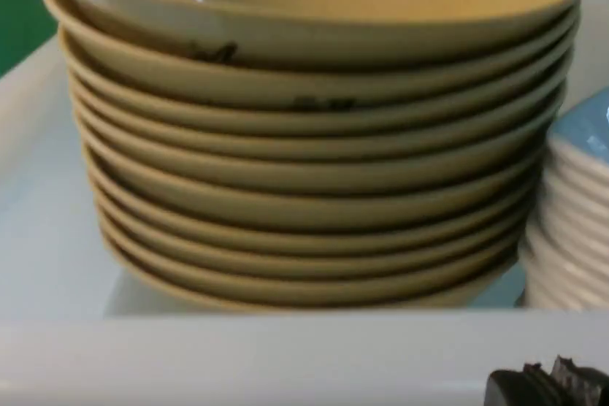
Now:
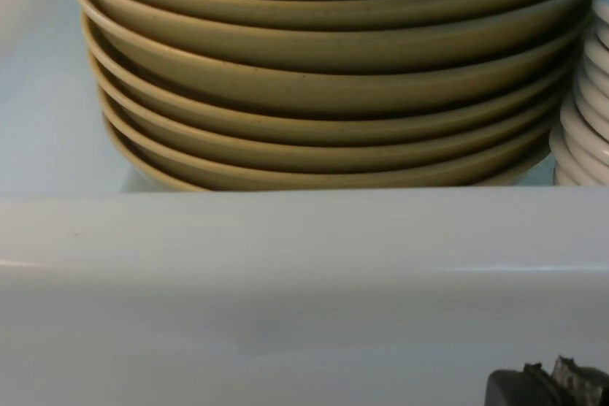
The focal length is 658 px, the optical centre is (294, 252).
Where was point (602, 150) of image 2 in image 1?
[564, 264]
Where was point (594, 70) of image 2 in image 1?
[550, 193]
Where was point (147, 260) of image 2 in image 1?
[143, 390]
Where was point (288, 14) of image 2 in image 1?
[274, 148]
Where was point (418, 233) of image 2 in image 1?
[387, 364]
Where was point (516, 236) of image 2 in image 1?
[474, 367]
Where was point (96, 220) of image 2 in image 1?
[97, 351]
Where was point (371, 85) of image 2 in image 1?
[349, 207]
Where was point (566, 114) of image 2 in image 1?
[530, 228]
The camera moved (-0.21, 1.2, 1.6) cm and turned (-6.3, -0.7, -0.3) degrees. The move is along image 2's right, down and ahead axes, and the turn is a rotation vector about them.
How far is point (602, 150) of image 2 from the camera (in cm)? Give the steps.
Match in image 1: (564, 264)
Lens distortion: small
With the camera's turn undone = (564, 264) rotated by (6.3, 0.7, 0.3) degrees = (575, 193)
Parallax in y = 193 − 150 = 43 px
Pixels from centre = 193 − 252 = -59 px
Depth = (focal length × move down − pixels from centre × move ahead) ÷ parallax = (658 × 1.2 − (-59) × 1.6) ÷ 43 = (789.6 − (-94.4)) ÷ 43 = 884 ÷ 43 = 20.6 cm
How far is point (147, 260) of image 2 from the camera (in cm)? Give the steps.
Match in image 1: (143, 390)
Lens distortion: small
With the camera's turn undone = (143, 390) rotated by (6.3, 0.7, 0.3) degrees = (153, 315)
Parallax in y = 315 − 260 = 55 px
Pixels from centre = 315 − 252 = 63 px
Depth = (focal length × move down − pixels from centre × move ahead) ÷ parallax = (658 × 1.2 − 63 × 1.6) ÷ 55 = (789.6 − 100.8) ÷ 55 = 688.8 ÷ 55 = 12.5 cm
